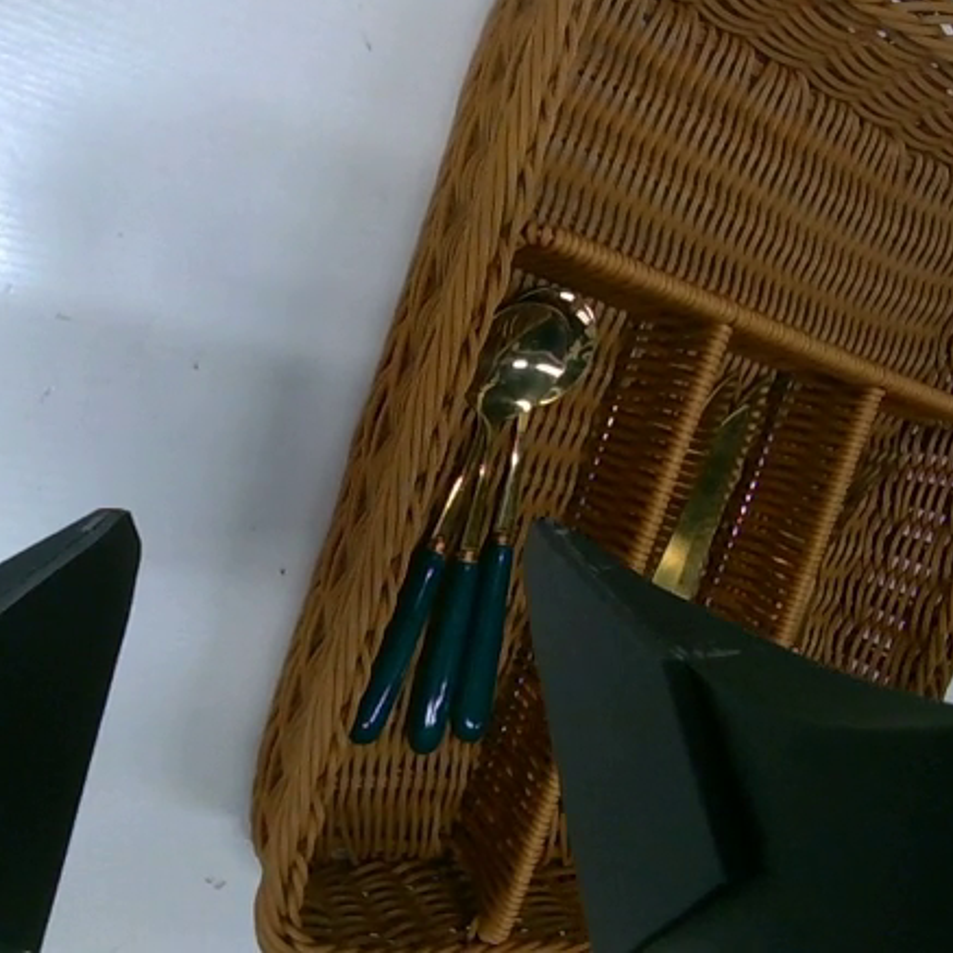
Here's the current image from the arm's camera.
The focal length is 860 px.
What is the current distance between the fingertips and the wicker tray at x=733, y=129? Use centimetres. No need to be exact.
Approximately 29 centimetres.
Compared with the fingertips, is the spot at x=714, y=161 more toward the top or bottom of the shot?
The spot at x=714, y=161 is nearer the top of the shot than the fingertips.
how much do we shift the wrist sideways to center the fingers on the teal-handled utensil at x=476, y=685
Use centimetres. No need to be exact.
It's 5 centimetres to the right.
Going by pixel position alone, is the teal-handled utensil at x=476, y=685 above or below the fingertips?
The teal-handled utensil at x=476, y=685 appears below the fingertips in the image.
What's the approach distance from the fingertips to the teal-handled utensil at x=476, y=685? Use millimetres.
59 millimetres.
